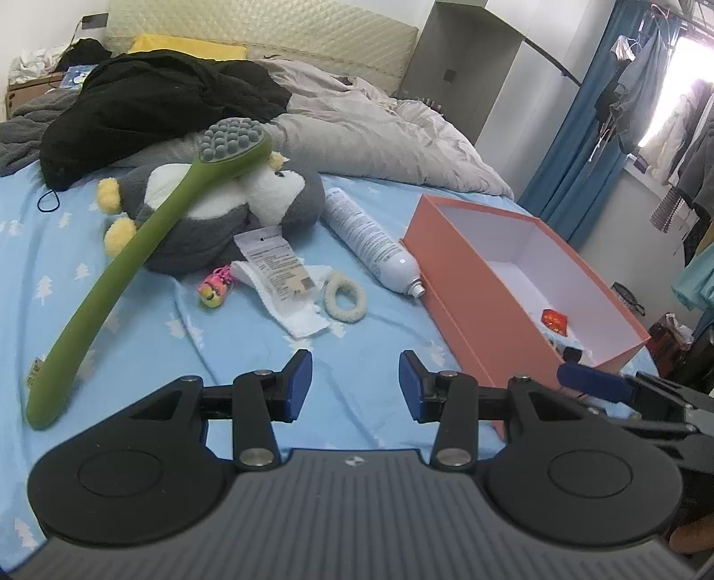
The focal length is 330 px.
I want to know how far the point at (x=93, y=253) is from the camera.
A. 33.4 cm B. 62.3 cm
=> A
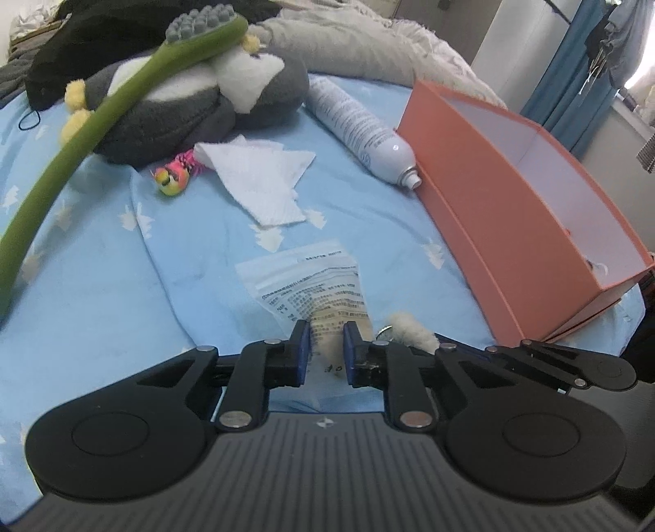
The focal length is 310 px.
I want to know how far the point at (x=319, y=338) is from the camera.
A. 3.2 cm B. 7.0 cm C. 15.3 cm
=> C
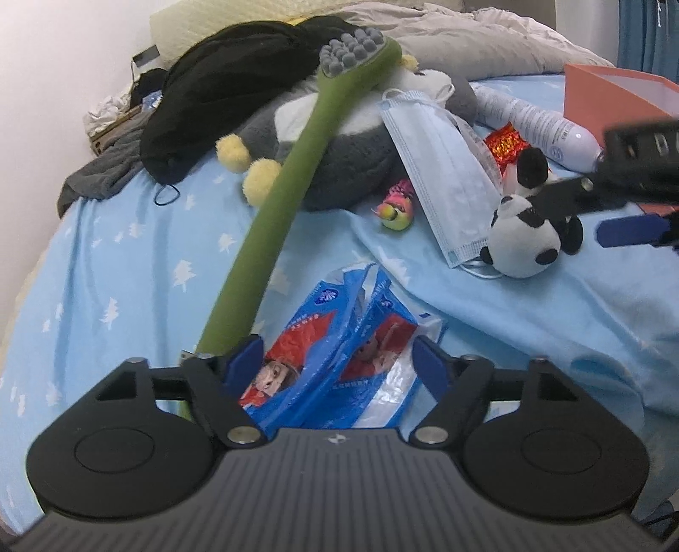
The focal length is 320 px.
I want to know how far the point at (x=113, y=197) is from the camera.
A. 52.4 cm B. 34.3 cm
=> A
